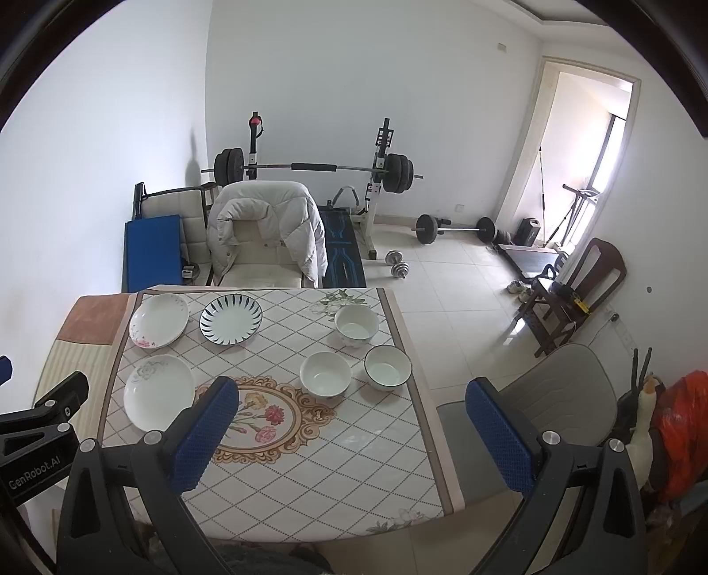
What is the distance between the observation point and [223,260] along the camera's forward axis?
1234 mm

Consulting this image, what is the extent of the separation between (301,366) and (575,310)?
1880 millimetres

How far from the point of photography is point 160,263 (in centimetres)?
104.5

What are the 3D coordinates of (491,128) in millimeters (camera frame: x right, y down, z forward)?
(1333, -1643, 1976)

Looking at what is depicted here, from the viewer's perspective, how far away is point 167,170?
4.130ft

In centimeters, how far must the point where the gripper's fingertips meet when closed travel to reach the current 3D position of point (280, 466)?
46.7

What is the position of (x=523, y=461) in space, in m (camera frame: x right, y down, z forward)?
(0.055, 0.052, 0.063)

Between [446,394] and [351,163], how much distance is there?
1.966 m

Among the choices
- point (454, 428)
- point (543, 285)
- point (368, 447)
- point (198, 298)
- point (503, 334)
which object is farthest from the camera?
point (503, 334)

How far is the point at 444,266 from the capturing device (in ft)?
7.474

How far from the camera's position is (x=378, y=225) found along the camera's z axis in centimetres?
263.9

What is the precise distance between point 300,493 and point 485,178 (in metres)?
2.952

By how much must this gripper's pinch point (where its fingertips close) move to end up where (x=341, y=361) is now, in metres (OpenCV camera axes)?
(-0.025, 0.103, 0.488)

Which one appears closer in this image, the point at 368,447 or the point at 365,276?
the point at 368,447

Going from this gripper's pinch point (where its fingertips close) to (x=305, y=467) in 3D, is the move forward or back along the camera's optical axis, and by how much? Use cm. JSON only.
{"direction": "forward", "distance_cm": 33.8}

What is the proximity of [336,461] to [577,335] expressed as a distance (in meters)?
2.012

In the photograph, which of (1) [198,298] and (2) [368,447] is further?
(1) [198,298]

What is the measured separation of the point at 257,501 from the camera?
39.7 cm

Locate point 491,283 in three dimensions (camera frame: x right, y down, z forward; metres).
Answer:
(1.245, -0.150, 2.210)

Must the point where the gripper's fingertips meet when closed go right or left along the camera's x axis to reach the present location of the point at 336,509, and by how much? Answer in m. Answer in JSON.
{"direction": "left", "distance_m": 0.032}

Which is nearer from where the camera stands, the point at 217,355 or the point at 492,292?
the point at 217,355

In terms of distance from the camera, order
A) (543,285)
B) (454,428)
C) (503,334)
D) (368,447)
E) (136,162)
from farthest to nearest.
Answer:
1. (503,334)
2. (543,285)
3. (136,162)
4. (454,428)
5. (368,447)

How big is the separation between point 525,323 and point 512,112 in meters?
2.027

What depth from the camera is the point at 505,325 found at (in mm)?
1862

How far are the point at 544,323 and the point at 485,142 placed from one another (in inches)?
69.75

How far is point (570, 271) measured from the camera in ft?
5.272

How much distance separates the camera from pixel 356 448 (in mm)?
511
